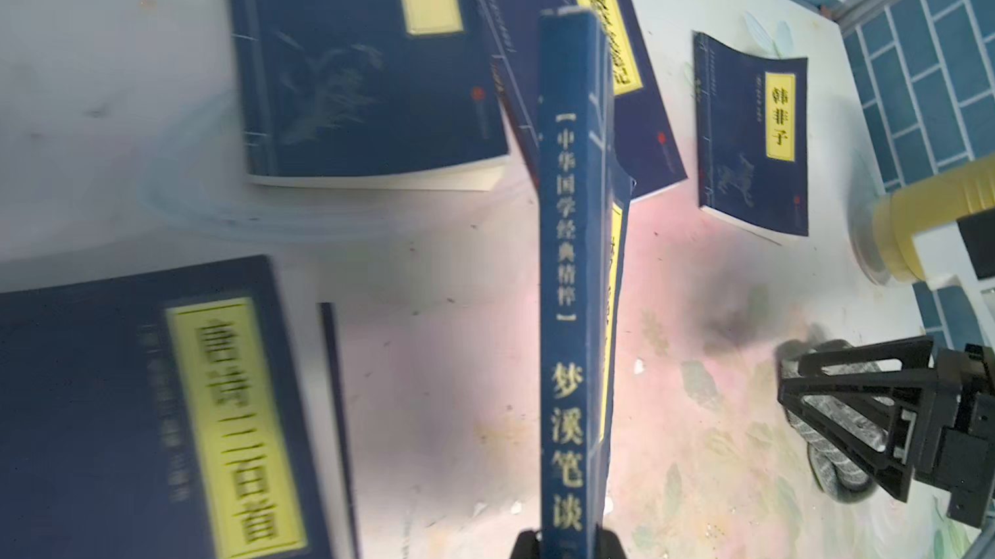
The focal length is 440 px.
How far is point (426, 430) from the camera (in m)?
0.238
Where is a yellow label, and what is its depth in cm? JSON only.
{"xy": [251, 496], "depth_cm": 16.5}
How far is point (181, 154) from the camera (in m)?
0.205
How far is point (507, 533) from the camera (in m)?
0.250
